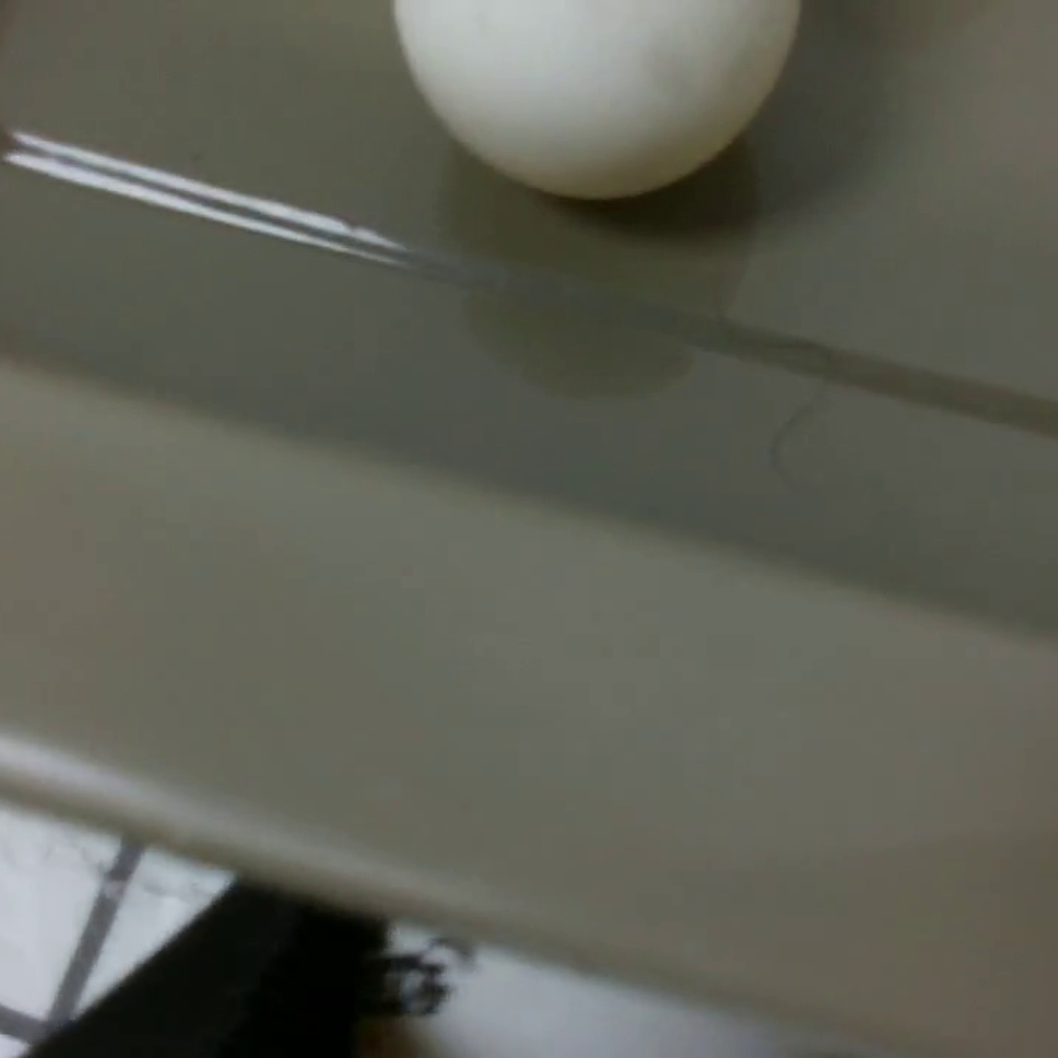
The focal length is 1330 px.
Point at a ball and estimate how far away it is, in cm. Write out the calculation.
Location: (592, 93)
Opposite edges: (426, 99), (764, 99)
Size in pixels = 764 - 426 = 338 px
Real size ≈ 3.3 cm
Depth = focal length * real size / size in pixels = 1330 * 3.3 / 338 = 13.0 cm
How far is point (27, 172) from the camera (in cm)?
15.0
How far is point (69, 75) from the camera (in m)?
0.153
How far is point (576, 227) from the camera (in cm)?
14.7
